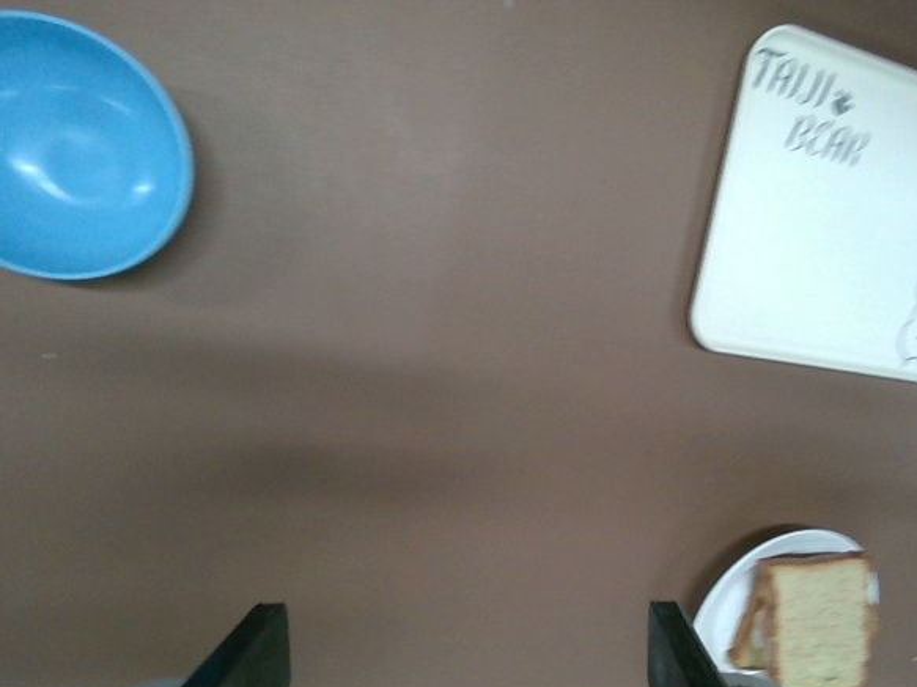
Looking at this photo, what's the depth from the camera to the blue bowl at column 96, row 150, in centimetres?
35.9 cm
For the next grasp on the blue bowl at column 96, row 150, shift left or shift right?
Left
